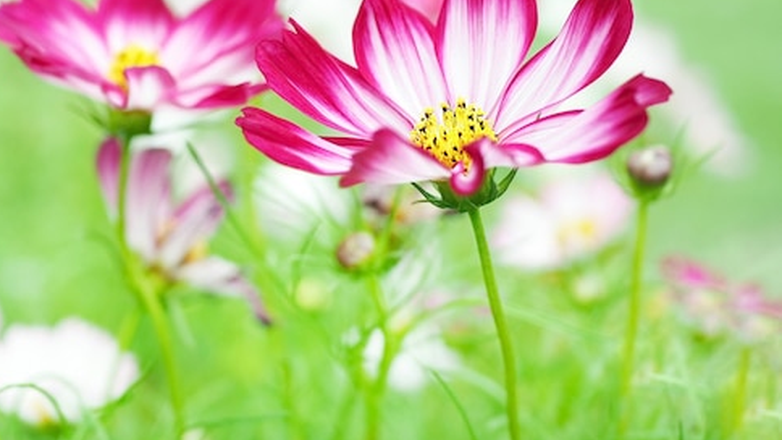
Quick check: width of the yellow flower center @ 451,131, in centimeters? 1.4 centimeters
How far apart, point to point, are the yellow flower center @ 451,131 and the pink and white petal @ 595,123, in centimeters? 3.4 centimeters
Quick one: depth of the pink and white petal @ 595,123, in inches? 12.1 inches
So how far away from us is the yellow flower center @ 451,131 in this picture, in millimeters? 334 millimeters
